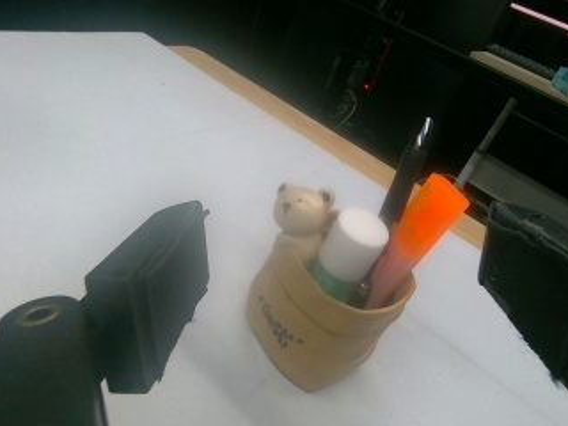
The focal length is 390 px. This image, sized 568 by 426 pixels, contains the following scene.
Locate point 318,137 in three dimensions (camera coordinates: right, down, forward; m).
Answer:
(0.049, -0.105, 0.535)

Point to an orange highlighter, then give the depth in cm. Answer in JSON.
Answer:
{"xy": [414, 235], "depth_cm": 19.0}

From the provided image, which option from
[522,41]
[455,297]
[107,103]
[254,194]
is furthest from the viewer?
[522,41]

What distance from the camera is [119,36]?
57.7cm

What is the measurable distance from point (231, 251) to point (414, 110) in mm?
1571

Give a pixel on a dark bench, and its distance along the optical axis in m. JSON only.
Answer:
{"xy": [561, 176], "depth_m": 1.364}

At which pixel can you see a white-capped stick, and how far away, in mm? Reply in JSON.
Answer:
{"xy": [347, 247], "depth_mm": 171}

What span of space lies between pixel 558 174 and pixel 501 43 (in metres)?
0.534

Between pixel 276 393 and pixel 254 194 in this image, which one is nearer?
pixel 276 393

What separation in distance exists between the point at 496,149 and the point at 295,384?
1.565m

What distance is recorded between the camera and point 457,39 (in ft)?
4.700

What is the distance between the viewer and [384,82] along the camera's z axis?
1.831 metres

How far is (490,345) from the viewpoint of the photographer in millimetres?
285

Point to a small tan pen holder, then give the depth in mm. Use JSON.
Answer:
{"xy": [320, 329], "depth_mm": 188}

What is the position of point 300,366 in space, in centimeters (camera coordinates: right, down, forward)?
(0.9, 8.3, 20.8)

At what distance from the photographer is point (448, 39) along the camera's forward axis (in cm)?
147.5

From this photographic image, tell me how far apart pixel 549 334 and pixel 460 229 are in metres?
0.402

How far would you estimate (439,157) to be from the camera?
162.1 cm

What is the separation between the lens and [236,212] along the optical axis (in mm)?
333

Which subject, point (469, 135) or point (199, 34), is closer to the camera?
point (199, 34)

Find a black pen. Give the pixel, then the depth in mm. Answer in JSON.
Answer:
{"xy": [403, 178], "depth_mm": 189}

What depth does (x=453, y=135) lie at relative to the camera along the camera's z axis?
1553 mm
